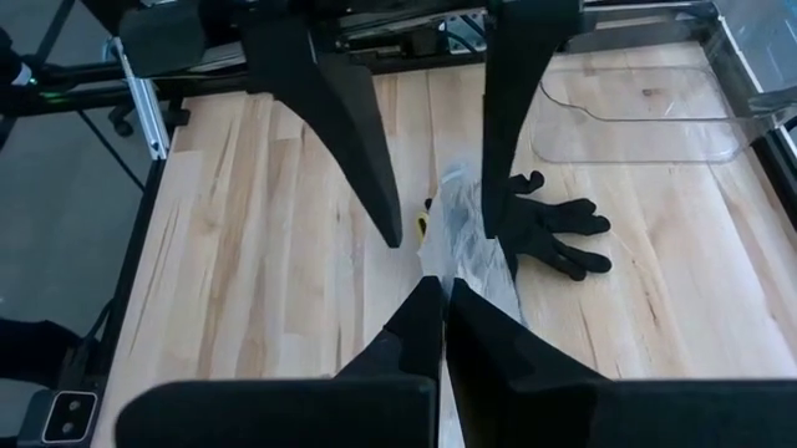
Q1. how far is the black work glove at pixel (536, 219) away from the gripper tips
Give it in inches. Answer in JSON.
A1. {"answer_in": 12.8}

